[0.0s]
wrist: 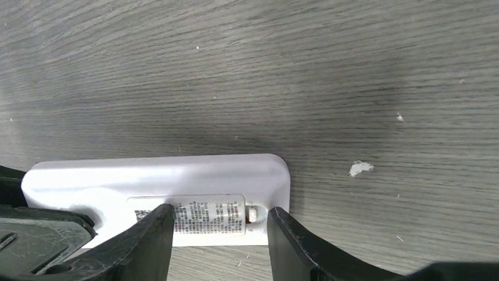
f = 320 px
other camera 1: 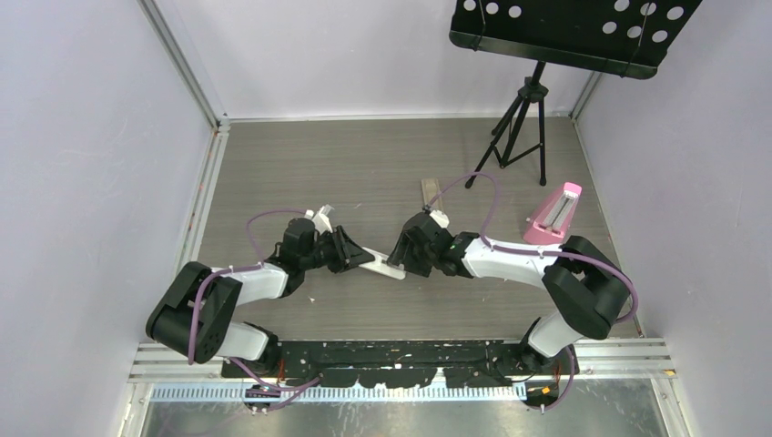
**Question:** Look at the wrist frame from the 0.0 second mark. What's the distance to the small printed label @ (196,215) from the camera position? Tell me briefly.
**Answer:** 146 mm or so.

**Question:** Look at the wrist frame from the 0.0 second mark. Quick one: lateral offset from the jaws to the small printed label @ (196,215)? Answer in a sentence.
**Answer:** That's 11 mm left.

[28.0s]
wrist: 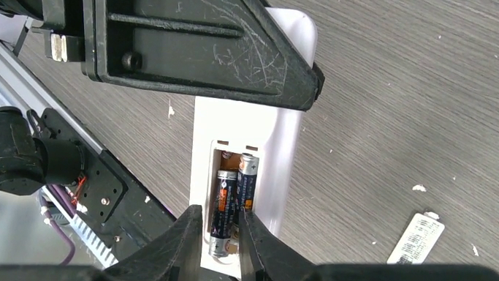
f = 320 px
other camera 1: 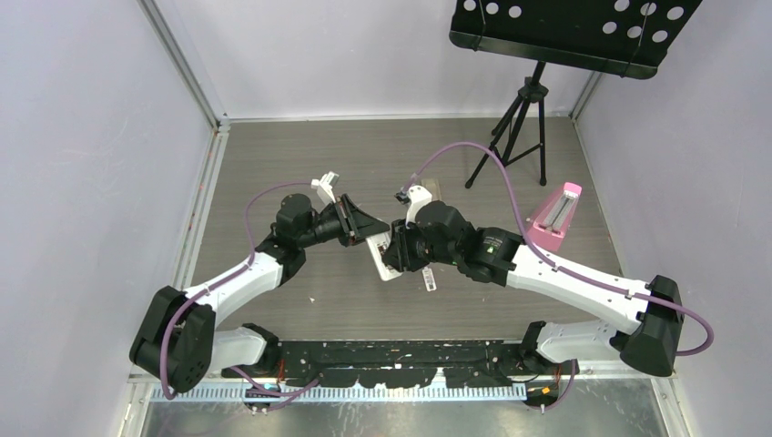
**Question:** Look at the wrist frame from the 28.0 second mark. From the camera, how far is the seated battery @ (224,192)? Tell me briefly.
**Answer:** Maybe 149 mm.

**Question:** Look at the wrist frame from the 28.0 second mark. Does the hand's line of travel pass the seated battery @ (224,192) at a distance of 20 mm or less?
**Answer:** Yep.

